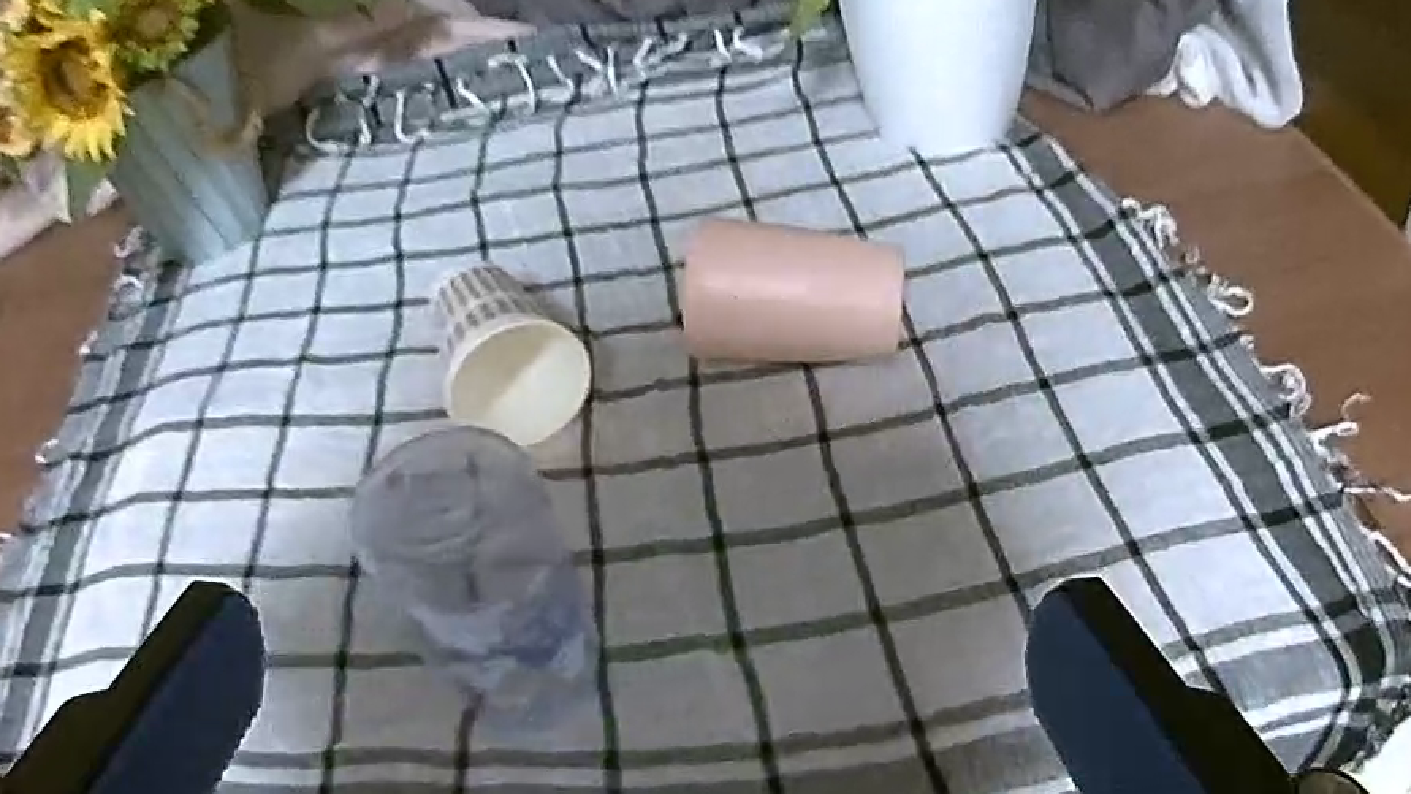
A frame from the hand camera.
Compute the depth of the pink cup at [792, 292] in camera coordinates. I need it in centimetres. approx. 46.9 cm
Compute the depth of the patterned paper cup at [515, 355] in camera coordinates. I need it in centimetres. approx. 47.1 cm
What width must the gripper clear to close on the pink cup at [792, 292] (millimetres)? approx. 68 mm
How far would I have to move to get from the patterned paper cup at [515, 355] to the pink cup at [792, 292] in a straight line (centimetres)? approx. 13.8 cm
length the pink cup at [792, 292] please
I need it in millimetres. approx. 109 mm
